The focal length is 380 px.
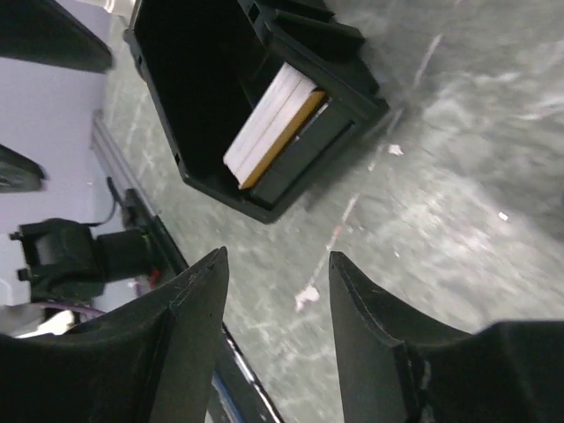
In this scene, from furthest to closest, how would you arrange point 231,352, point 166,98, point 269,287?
point 231,352
point 269,287
point 166,98

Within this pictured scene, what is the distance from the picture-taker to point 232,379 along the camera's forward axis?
39.9 centimetres

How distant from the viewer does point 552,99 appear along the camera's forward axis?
0.15 m

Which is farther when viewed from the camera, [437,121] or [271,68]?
[271,68]

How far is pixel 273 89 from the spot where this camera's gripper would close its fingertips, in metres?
0.10

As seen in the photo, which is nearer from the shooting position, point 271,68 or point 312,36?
point 312,36

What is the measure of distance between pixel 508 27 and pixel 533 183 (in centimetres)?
7.0

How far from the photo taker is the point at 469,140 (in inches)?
7.20

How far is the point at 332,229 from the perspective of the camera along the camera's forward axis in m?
0.26

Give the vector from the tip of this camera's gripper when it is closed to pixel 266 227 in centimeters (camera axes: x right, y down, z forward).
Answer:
(-1.1, -0.4, 17.2)

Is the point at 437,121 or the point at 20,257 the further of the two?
the point at 20,257

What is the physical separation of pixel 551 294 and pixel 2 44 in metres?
0.29

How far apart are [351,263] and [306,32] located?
11.9cm

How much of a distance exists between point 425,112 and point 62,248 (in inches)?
15.70

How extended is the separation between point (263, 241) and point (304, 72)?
0.18 m

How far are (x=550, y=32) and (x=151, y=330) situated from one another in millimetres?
184

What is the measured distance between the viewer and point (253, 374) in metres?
0.36

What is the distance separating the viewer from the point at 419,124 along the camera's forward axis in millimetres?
202

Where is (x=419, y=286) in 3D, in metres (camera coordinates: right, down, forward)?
(0.078, 0.043, 0.214)

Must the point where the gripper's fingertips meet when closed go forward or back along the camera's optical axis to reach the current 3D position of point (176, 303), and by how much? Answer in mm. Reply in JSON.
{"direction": "back", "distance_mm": 59}

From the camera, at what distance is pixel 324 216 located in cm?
26.6

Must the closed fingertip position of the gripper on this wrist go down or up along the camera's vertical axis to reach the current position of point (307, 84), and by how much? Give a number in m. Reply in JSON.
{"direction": "up", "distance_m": 0.080}

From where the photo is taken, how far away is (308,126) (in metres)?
0.20

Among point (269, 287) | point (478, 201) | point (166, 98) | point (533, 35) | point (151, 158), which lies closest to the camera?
point (533, 35)

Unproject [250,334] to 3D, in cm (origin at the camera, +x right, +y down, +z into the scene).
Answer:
(-2.9, 11.5, 36.1)

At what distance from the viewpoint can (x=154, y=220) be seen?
0.50 m

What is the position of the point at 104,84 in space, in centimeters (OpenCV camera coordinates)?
(-29.0, -20.8, 62.8)
